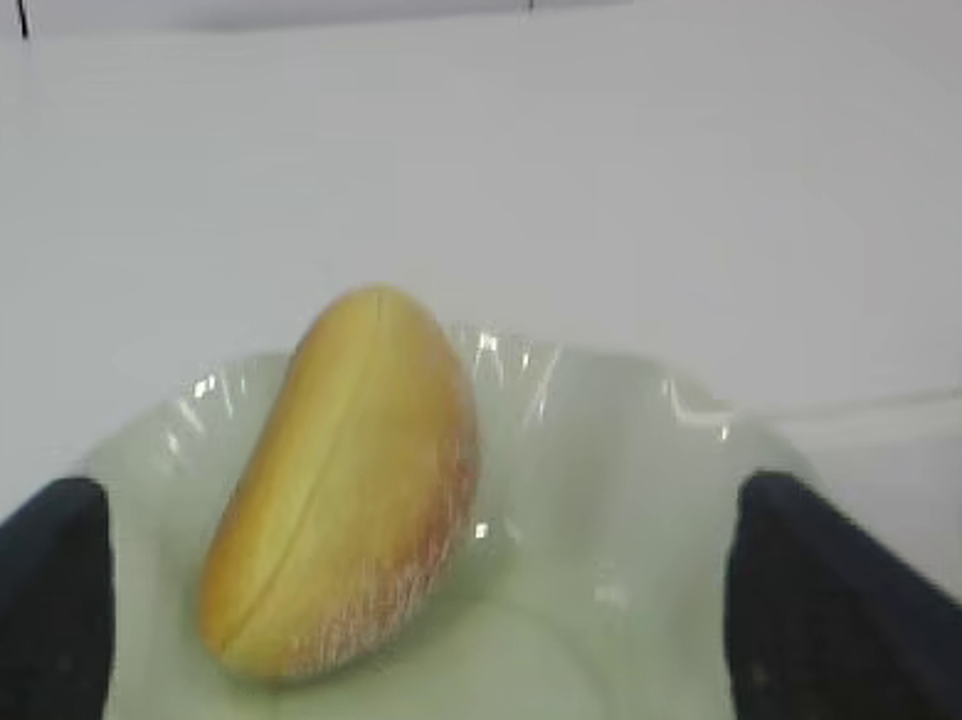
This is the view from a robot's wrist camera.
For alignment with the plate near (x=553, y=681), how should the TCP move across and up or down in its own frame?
3.9 cm to the right, 15.7 cm down

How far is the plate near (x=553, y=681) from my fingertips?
23.1 cm

